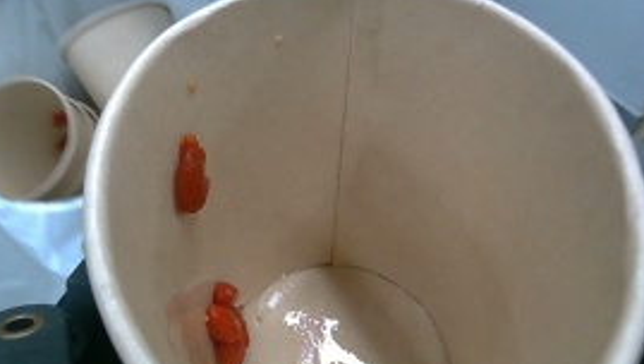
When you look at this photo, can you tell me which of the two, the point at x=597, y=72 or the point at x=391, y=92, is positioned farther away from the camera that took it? the point at x=597, y=72
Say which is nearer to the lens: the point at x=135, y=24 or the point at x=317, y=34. the point at x=317, y=34
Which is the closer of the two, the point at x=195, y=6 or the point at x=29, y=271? the point at x=29, y=271
